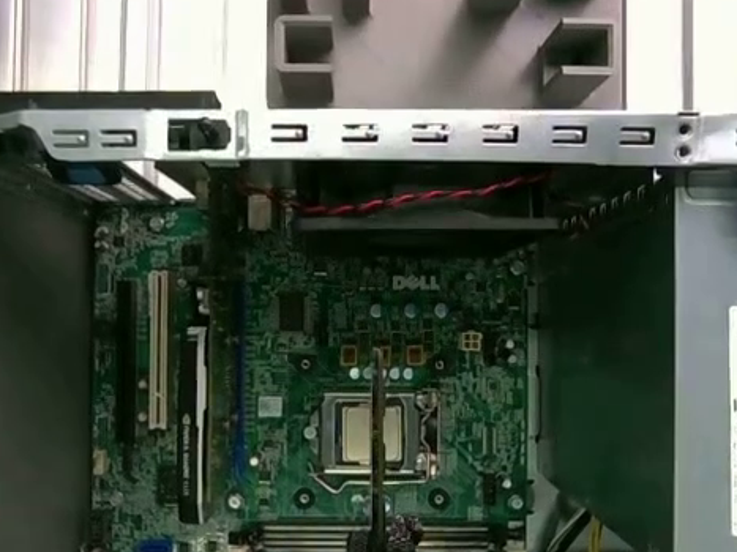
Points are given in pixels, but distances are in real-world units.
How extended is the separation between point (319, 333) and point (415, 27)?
18.6 cm

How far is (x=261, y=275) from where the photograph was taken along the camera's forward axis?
1.148 ft

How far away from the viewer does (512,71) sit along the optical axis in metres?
0.372

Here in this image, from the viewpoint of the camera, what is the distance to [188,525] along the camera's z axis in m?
0.336

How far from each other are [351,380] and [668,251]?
0.183 m

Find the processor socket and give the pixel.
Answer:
(371,436)

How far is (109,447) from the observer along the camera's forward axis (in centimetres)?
33.7

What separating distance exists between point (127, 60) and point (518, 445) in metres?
0.317

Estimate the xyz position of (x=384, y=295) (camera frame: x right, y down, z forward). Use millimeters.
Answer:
(9, 11, 352)

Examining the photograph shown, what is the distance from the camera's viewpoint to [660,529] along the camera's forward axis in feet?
0.714

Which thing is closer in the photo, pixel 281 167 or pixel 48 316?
pixel 281 167

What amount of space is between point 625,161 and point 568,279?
12.0 cm

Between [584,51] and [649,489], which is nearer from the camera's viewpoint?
[649,489]

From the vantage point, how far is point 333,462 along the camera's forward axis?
339mm

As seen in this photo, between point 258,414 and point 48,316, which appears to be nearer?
point 48,316

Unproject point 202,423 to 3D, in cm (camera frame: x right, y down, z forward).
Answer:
(-7.4, 6.6, 27.3)

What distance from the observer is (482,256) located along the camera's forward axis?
1.059ft

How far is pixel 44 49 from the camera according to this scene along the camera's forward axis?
0.366 m
